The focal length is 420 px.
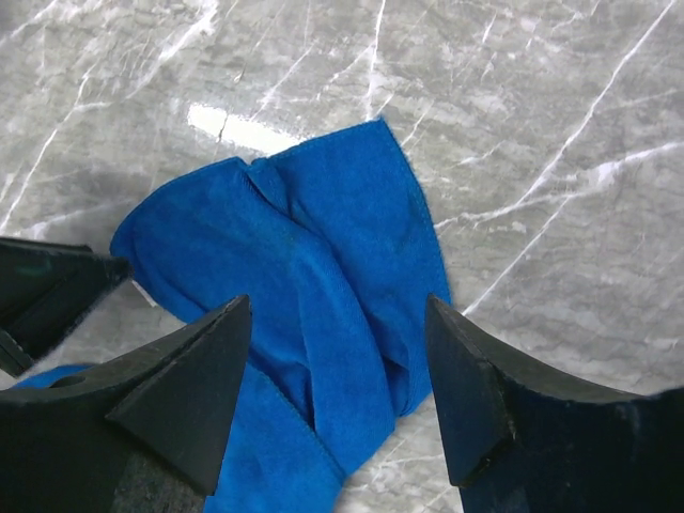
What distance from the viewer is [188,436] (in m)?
0.093

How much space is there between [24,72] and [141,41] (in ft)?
0.313

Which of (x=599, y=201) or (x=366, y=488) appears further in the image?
(x=366, y=488)

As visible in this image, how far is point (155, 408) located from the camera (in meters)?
0.077

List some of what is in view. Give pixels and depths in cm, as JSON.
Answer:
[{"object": "towel", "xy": [321, 246], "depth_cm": 25.0}]

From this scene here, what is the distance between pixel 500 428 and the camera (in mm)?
71

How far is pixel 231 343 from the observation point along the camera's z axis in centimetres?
12.3

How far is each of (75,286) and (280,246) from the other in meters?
0.118

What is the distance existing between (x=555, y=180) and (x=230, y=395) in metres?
0.214

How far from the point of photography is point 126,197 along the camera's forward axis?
0.291 meters

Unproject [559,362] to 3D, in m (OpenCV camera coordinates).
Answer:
(0.126, 0.065, 0.251)

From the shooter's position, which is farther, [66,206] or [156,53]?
[66,206]

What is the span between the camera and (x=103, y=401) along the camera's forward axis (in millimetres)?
62

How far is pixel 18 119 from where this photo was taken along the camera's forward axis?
11.88 inches

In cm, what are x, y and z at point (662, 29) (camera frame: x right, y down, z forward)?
(17.2, -12.4, 22.9)

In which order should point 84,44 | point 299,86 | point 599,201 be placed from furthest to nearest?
1. point 84,44
2. point 299,86
3. point 599,201

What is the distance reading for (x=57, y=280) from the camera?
227 mm

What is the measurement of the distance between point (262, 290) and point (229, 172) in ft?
0.254
